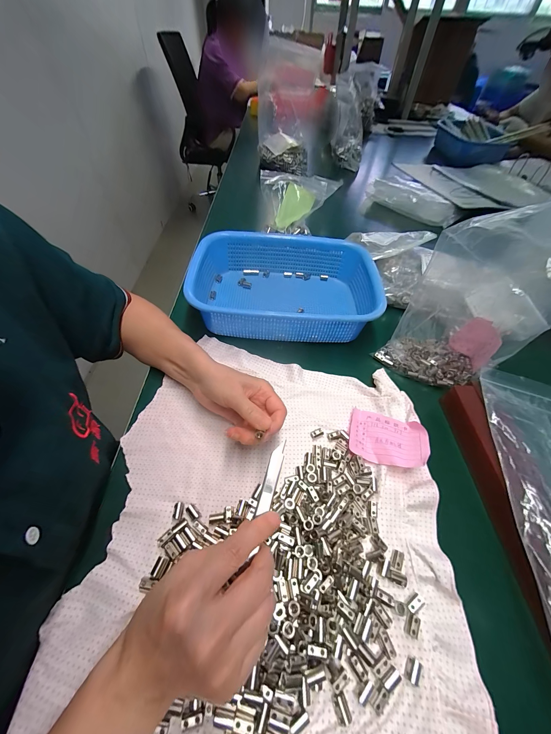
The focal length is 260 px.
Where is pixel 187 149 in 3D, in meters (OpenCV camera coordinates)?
(-0.628, -1.563, 1.897)

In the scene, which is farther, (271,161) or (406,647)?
(271,161)

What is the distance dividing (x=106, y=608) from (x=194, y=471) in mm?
122

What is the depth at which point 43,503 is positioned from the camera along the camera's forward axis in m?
0.180

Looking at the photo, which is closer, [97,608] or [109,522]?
[97,608]

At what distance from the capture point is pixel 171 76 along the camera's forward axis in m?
1.605

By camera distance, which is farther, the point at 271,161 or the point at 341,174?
the point at 341,174

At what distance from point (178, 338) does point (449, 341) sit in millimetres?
395

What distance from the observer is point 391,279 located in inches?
18.86

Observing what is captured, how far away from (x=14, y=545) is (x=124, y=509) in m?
0.109

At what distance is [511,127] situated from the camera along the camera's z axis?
106.2cm

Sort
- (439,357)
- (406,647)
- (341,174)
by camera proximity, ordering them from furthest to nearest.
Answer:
(341,174), (439,357), (406,647)

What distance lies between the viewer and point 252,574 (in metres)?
0.167

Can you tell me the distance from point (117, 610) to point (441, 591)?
28.2 cm

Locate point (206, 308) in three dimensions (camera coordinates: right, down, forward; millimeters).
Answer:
(-90, -77, 347)

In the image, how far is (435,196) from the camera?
0.722m

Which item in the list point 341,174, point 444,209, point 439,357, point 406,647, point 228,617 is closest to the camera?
point 228,617

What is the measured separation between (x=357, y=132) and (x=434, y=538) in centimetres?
119.4

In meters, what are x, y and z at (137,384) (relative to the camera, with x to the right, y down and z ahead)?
(-0.409, 0.052, 0.784)

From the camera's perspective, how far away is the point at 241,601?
0.514ft

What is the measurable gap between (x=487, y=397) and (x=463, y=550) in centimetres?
17.5

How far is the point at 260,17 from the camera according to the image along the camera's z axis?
145.2 cm

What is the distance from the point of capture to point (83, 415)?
0.236 metres
